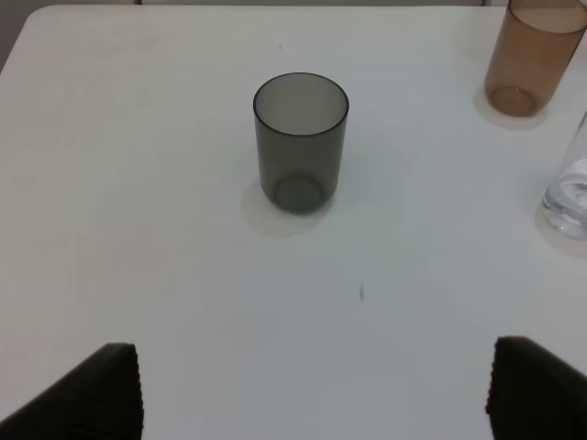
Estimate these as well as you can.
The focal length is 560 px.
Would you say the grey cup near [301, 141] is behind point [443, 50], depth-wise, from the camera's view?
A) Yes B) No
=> B
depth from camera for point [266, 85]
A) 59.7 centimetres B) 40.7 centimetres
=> B
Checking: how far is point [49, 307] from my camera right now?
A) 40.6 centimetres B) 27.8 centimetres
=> A
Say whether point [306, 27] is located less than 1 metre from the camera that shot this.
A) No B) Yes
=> B
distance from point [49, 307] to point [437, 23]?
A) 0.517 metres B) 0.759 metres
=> A
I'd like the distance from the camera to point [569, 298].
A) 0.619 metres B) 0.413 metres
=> B
